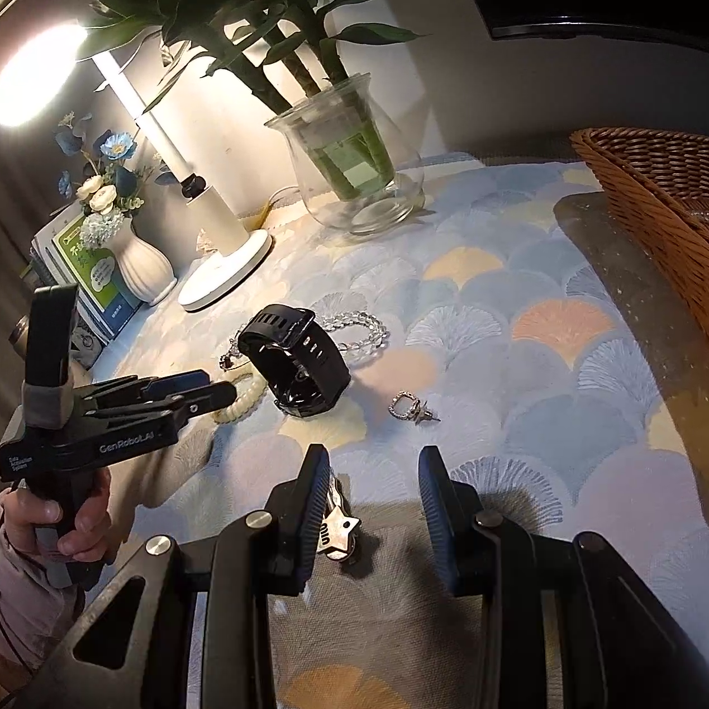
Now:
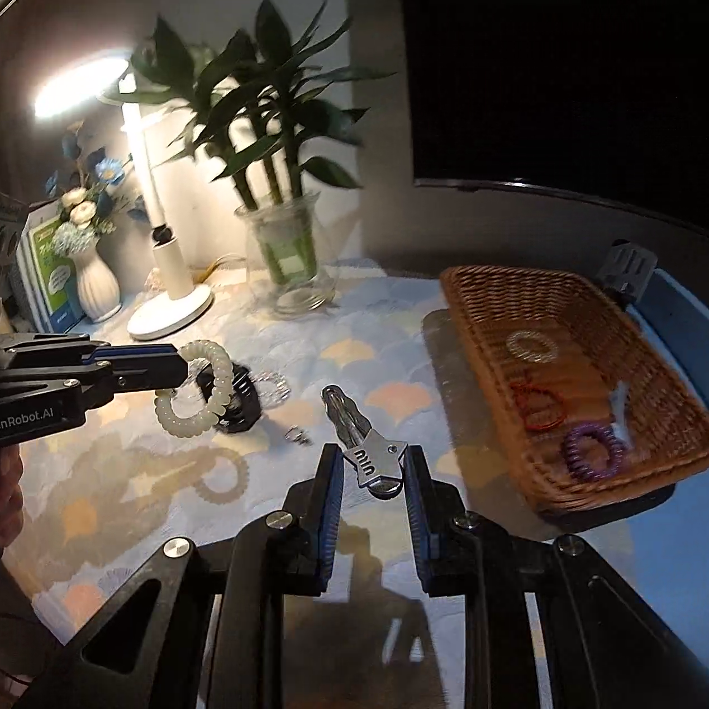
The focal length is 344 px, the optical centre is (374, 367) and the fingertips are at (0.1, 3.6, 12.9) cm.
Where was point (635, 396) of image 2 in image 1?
out of view
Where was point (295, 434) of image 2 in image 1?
[407, 407]
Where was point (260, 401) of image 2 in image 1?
[345, 360]
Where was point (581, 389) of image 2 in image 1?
out of view
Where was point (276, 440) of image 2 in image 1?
[376, 420]
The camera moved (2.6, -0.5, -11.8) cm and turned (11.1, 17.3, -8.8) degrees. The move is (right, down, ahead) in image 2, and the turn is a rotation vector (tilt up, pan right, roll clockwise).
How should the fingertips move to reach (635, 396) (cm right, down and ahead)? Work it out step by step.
Same point in image 1: out of view, so can't triangulate
Depth ≈ 25.0 cm
Right of the camera ≈ 24.2 cm
Down from the camera ≈ 2.7 cm
Offset = (right, down, depth) - fingertips = (24.2, 2.7, 25.0) - (0.1, 3.6, 12.9) = (24.1, -0.9, 12.1) cm
Between the fingers? no
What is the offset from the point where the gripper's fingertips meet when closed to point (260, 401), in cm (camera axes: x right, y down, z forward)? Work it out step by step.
Same point in image 1: (345, 360)
Lens distortion: too large to triangulate
Depth ≈ 29.5 cm
Right of the camera ≈ -10.2 cm
Down from the camera ≈ 3.1 cm
Offset = (right, down, depth) - fingertips = (-10.2, 3.1, 29.5) - (0.1, 3.6, 12.9) = (-10.3, -0.5, 16.6) cm
Between the fingers? no
